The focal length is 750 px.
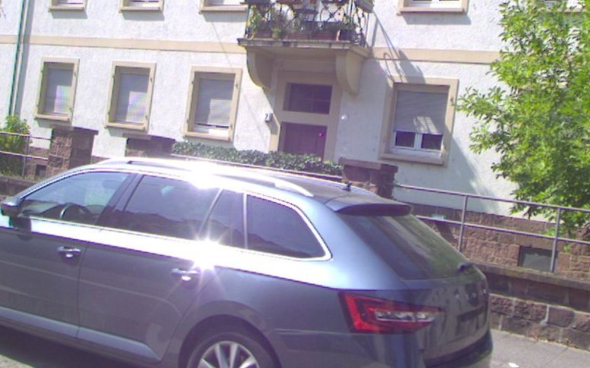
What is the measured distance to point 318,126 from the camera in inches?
656

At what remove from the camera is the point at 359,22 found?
623 inches

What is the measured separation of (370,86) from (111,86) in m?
7.51

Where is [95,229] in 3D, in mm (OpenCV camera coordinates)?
(-1304, 283, 4887)

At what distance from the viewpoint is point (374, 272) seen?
158 inches

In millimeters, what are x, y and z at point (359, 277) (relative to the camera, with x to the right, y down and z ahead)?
(344, 480, 3994)

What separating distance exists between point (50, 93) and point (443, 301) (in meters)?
19.0

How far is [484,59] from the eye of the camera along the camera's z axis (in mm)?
14603

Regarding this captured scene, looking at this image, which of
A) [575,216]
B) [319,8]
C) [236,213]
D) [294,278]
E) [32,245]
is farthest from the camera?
[319,8]

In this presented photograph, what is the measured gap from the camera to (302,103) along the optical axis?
17.7 metres

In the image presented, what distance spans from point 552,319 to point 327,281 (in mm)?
4811

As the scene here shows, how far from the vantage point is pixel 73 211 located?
17.5ft

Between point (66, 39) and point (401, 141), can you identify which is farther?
point (66, 39)

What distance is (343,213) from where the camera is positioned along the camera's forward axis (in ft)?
14.1

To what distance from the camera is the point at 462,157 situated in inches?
581

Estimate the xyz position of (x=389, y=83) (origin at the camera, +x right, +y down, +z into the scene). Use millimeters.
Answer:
(1967, -2020, 15613)

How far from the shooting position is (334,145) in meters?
16.2

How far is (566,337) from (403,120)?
826cm

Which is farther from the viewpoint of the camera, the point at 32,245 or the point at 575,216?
the point at 575,216

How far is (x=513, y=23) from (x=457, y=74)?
300 cm

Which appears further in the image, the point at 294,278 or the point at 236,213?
the point at 236,213

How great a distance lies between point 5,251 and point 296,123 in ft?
39.2

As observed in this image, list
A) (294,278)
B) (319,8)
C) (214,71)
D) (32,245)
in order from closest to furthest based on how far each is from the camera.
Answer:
1. (294,278)
2. (32,245)
3. (319,8)
4. (214,71)
